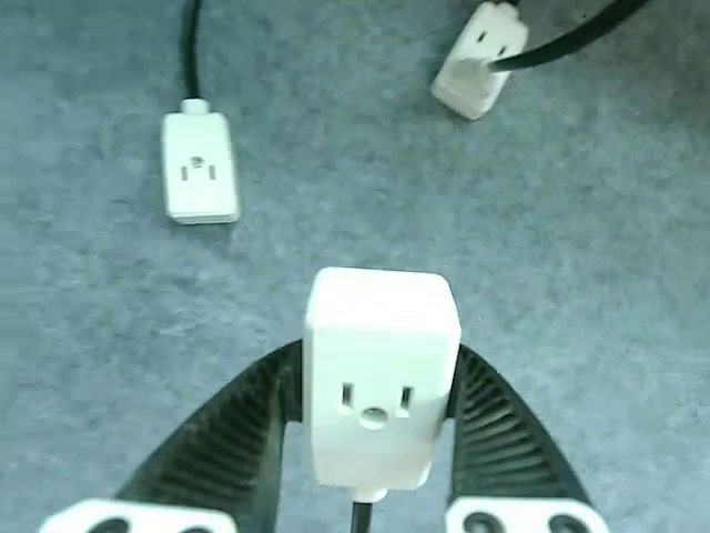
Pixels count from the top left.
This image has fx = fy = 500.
Would a 3 in slot accommodate the outlet socket located at <379, 322> widthwise? Answer: Yep.
How far does the outlet socket located at <379, 322> extend at its longest? In inches, please. Answer: 2.4
What depth would a depth sensor at the camera report for the outlet socket located at <379, 322>? In inches, please. Answer: 4.1
